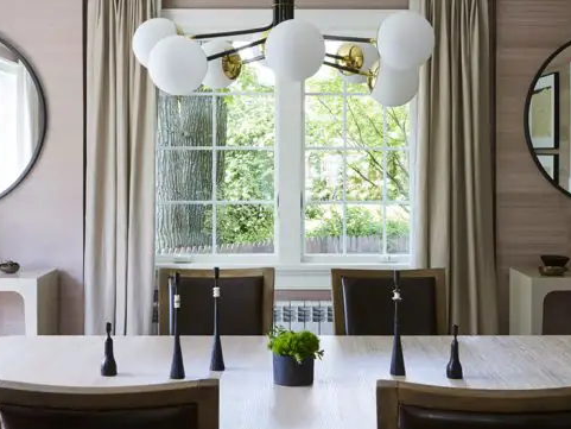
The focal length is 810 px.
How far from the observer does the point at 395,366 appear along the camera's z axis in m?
2.38

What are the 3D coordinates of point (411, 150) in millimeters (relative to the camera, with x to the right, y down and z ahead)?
(671, -344, 4288)

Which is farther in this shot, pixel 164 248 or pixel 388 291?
pixel 164 248

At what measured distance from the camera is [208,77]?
8.17 ft

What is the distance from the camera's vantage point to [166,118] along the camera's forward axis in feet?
14.2

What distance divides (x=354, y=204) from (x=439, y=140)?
1.93 ft

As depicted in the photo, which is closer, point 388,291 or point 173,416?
point 173,416

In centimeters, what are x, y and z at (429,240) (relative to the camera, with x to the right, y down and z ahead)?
(74, 13, 417)

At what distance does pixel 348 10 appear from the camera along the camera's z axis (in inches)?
165

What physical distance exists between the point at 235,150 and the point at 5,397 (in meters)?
2.93

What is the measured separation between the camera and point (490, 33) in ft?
13.7

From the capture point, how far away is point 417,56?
2.04 meters

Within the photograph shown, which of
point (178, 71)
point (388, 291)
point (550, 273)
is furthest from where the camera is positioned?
point (550, 273)

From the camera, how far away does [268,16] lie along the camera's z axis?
13.9 ft

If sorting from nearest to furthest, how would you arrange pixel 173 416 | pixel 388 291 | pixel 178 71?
pixel 173 416
pixel 178 71
pixel 388 291

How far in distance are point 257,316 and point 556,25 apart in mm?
2313

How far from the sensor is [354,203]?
438cm

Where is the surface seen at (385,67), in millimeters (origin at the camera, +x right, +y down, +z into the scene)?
(281, -415, 2249)

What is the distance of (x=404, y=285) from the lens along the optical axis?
318cm

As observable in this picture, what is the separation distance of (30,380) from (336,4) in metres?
2.65

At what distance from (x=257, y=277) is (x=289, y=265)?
3.83 ft

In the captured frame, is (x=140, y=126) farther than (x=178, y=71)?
Yes

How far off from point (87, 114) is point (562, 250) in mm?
2586
